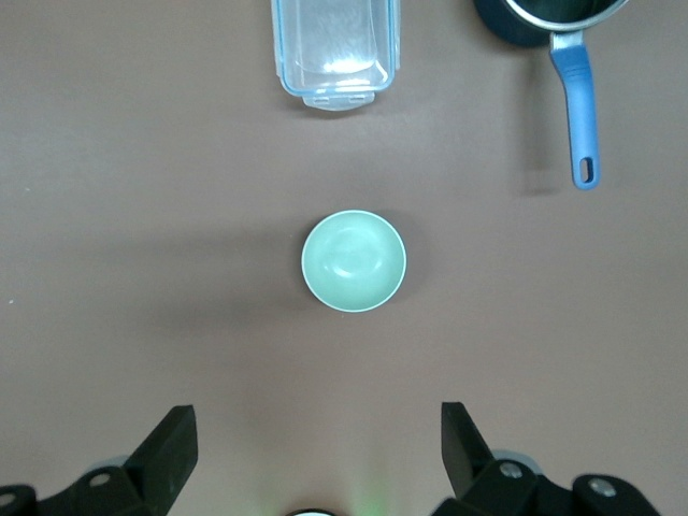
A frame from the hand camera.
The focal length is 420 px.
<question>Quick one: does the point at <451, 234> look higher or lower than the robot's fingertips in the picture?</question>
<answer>higher</answer>
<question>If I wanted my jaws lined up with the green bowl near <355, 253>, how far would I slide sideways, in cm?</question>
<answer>right 2.7 centimetres</answer>
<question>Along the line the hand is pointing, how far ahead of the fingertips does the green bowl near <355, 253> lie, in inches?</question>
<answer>around 16.5 inches</answer>
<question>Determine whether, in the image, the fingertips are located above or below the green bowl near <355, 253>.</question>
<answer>below</answer>
